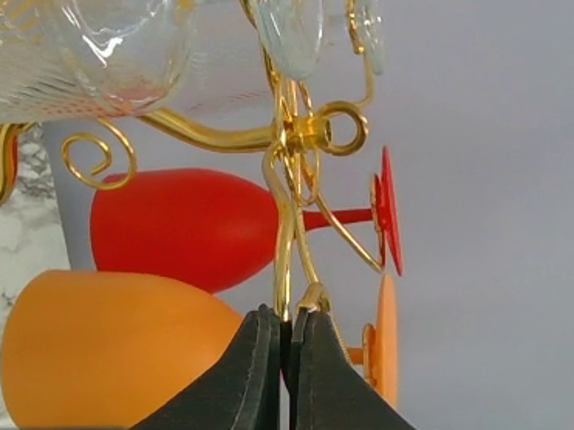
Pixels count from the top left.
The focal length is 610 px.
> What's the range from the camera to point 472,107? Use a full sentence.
From where the picture was taken, point 472,107 is about 47.9 centimetres away.
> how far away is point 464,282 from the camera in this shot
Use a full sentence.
Seen from the camera, point 464,282 lies at a depth of 51.0 centimetres.
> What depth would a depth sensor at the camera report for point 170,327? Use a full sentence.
Looking through the camera, point 170,327 is about 28.4 centimetres away.
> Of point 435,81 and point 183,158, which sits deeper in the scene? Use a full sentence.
In this photo, of point 435,81 and point 183,158, the more distant one is point 183,158.
